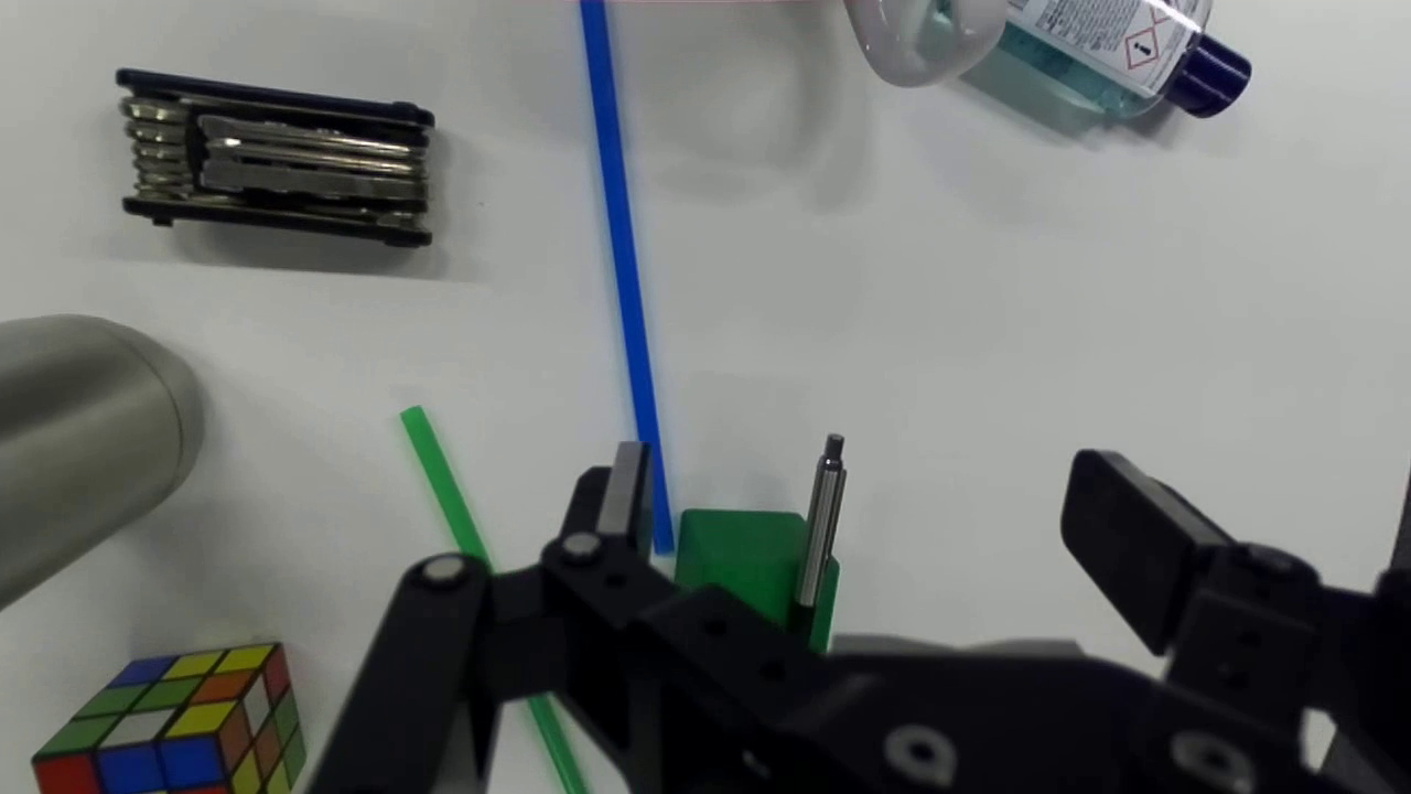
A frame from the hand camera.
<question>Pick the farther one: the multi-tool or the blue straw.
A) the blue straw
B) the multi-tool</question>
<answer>A</answer>
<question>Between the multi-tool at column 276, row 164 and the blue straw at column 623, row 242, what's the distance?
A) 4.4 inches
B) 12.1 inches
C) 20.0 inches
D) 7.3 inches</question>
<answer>A</answer>
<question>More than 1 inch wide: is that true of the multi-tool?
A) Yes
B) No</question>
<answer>A</answer>
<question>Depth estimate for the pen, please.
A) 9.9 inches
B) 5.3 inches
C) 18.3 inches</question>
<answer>A</answer>
